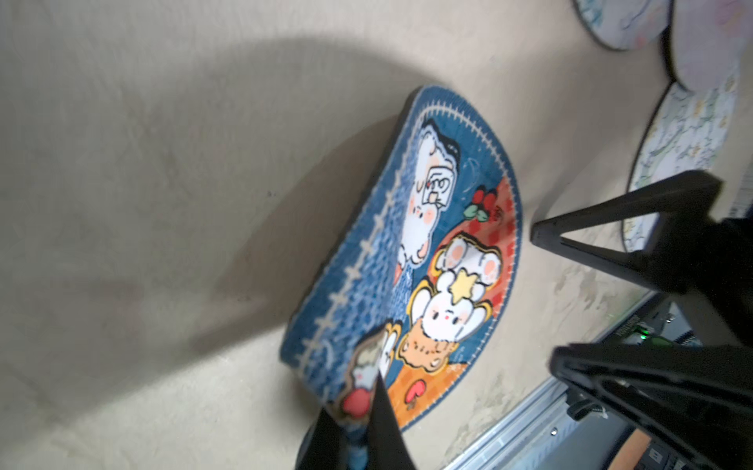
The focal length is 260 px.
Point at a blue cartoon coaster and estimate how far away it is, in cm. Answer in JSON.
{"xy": [404, 304], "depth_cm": 13.0}
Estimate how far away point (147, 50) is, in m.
0.068
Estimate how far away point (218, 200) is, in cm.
8.5
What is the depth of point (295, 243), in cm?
10.0
